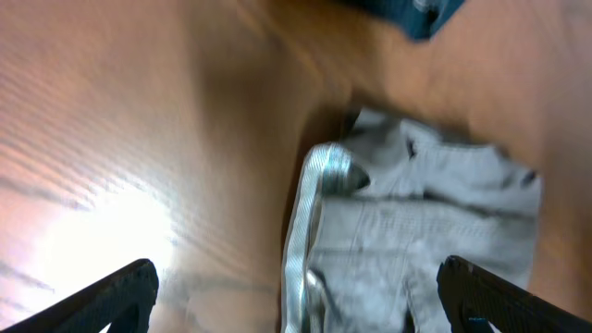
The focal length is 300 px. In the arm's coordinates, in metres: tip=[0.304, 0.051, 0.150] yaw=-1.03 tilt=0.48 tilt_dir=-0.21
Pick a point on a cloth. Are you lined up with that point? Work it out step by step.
Cloth: pixel (412, 227)
Spot straight below the gripper: (231, 185)
Error right in the picture ~ 0.156 m
Error up in the picture ~ -0.039 m
Picture right, in the arm's axes = (cos(yaw), sin(yaw)) = (cos(-1.03), sin(-1.03)) = (0.515, -0.857)
Picture up, in the arm's axes = (-sin(yaw), cos(yaw)) = (0.857, 0.515)
Move = error right * picture right + error up * picture up = 0.156 * (0.515, -0.857) + (-0.039) * (0.857, 0.515) = (0.047, -0.154) m
New position = tip + move = (0.304, 0.051) + (0.047, -0.154) = (0.351, -0.103) m
Length of the move = sqrt(0.047**2 + (-0.154)**2) = 0.161 m
Lined up (within 0.02 m)? 0.161 >= 0.02, so no
